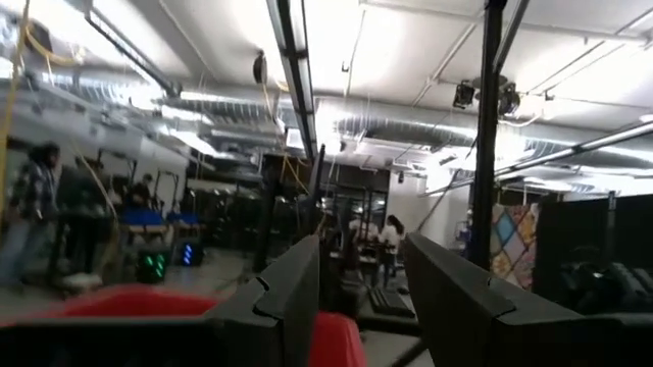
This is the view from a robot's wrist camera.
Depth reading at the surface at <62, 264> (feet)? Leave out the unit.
13.7
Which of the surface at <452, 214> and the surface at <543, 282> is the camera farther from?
surface at <452, 214>
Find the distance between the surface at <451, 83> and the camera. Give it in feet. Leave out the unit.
14.7
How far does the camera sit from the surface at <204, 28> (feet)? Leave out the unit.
12.5
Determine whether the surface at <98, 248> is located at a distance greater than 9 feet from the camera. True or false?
True.
